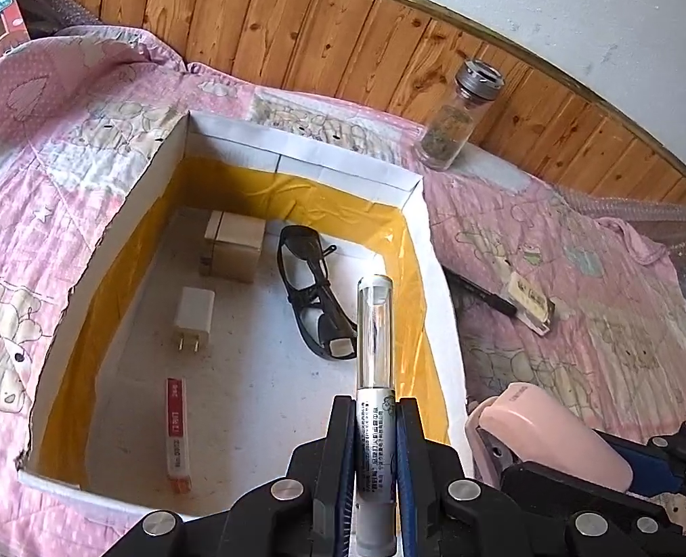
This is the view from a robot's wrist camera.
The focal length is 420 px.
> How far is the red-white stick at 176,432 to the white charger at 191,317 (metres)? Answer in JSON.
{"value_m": 0.104}
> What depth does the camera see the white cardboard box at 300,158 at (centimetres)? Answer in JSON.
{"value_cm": 35.9}
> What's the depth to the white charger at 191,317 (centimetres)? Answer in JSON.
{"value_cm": 31.8}
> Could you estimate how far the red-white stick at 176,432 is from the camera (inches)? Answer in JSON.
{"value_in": 9.4}
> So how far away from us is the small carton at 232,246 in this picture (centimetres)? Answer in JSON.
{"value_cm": 34.7}
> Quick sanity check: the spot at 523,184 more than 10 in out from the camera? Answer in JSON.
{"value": true}
